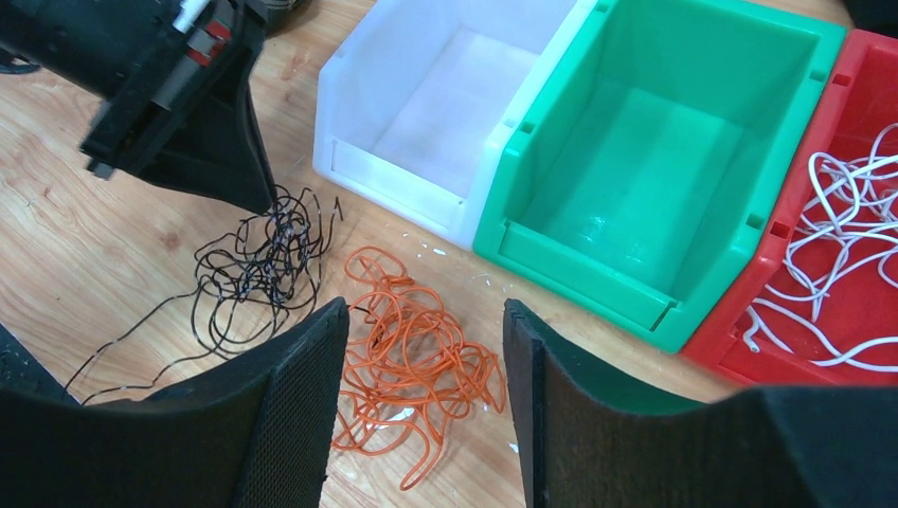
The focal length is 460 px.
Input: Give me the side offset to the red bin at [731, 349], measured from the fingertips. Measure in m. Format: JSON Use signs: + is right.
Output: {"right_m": 0.142}
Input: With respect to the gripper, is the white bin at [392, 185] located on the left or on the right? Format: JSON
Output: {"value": "left"}
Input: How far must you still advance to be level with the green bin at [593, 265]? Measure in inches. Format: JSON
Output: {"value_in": 2.6}
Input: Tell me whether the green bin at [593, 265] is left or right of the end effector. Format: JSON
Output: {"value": "right"}
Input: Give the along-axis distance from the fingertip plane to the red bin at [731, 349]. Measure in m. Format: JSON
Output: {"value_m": 0.022}
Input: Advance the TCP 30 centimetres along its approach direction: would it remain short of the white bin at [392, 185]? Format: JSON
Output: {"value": false}
